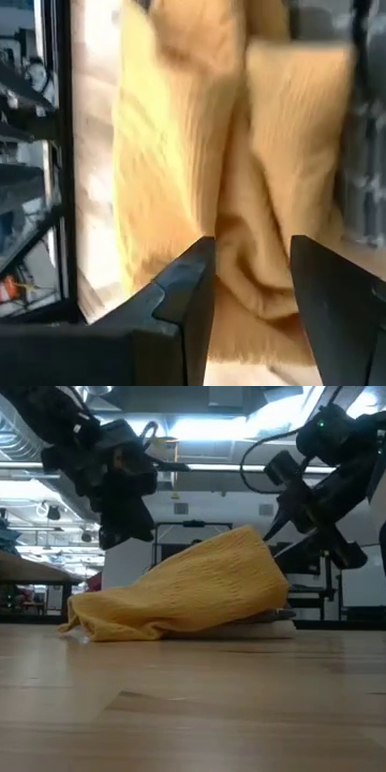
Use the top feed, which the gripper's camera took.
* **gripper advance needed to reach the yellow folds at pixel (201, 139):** 4 cm
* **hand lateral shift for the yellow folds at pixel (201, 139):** 2 cm left
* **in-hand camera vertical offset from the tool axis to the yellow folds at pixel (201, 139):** 3 cm up
